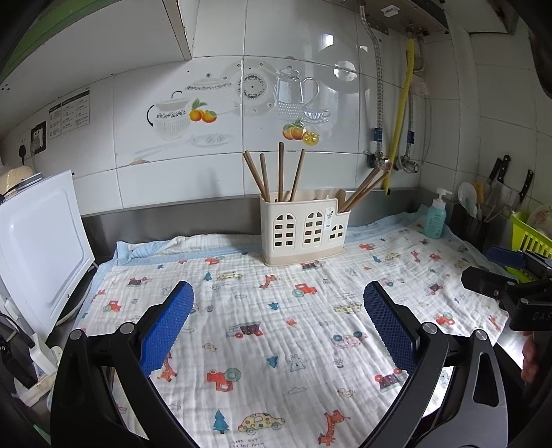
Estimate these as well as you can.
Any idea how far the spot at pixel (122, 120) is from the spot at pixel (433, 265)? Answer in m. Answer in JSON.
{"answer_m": 0.841}
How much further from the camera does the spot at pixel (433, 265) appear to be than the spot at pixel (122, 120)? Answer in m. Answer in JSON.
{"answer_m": 0.055}
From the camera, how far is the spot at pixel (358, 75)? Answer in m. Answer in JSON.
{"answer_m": 0.478}
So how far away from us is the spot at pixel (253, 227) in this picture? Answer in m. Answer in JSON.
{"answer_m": 0.548}
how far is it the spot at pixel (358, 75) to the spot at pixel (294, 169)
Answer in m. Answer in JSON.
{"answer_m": 0.353}
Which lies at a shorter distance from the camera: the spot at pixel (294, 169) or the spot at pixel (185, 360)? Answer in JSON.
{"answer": "spot at pixel (185, 360)"}
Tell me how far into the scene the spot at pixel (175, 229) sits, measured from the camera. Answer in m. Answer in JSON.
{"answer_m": 0.491}
